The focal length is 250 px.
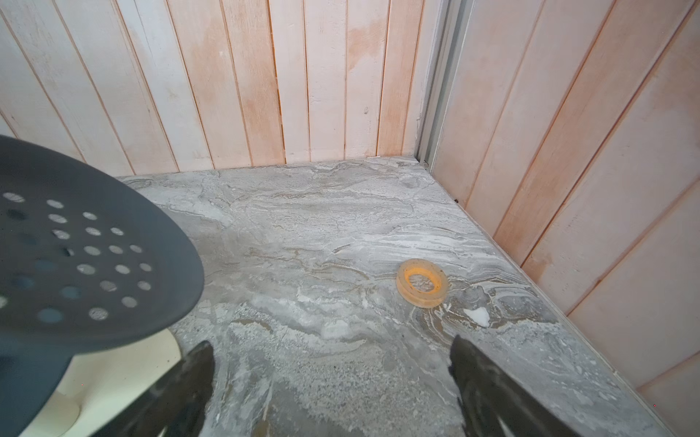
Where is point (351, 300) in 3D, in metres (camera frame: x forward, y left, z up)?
(0.240, -0.015, -0.078)

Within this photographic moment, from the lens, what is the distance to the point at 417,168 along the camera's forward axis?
44.9 centimetres

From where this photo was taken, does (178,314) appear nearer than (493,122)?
Yes

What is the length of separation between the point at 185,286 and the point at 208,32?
399 mm

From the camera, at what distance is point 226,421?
0.167 meters

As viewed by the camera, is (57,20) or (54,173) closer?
(54,173)

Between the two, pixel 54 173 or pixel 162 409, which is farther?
pixel 54 173

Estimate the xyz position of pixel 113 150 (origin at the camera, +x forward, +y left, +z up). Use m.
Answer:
(0.438, 0.398, 0.108)

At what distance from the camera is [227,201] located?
0.371 metres

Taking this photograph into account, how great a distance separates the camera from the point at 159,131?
43.1 centimetres

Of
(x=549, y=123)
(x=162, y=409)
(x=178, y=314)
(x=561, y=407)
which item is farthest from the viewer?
(x=549, y=123)

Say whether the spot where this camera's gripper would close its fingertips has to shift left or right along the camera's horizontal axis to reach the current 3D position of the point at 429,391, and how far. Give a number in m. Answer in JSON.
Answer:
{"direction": "right", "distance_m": 0.069}

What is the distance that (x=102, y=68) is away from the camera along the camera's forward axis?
37.6 centimetres

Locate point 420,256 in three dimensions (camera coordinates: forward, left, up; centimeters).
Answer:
(28.4, -9.9, -4.4)

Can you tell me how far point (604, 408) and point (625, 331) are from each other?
0.324 feet

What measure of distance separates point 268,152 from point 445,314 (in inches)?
15.44

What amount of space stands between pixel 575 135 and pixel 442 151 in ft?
0.721

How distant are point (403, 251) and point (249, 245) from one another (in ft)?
0.612

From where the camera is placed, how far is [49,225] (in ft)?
0.336

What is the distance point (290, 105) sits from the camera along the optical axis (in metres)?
0.435

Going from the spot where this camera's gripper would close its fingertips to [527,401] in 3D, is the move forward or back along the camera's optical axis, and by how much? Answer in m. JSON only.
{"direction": "back", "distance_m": 0.031}

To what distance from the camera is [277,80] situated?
1.353 feet

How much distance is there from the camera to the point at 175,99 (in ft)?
1.338

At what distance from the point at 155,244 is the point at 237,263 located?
0.498ft

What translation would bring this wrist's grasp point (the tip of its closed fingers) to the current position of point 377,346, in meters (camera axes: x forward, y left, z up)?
(0.111, -0.034, -0.053)

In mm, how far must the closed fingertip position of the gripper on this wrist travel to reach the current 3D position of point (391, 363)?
124

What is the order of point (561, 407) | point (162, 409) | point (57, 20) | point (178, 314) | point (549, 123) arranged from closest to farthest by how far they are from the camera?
point (162, 409) → point (178, 314) → point (561, 407) → point (549, 123) → point (57, 20)
